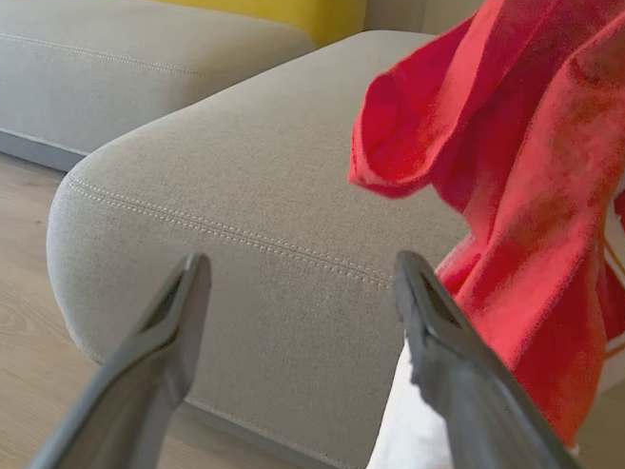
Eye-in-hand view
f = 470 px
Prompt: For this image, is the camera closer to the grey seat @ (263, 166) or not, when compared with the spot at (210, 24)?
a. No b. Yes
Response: b

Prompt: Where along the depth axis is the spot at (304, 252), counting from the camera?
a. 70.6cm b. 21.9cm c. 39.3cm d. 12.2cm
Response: c

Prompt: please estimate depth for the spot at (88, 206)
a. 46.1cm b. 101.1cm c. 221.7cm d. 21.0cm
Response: a

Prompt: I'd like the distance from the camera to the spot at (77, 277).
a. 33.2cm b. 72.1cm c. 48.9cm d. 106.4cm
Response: c

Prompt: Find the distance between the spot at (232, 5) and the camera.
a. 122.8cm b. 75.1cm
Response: a

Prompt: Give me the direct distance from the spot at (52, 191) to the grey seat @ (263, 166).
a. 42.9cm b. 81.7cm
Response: b

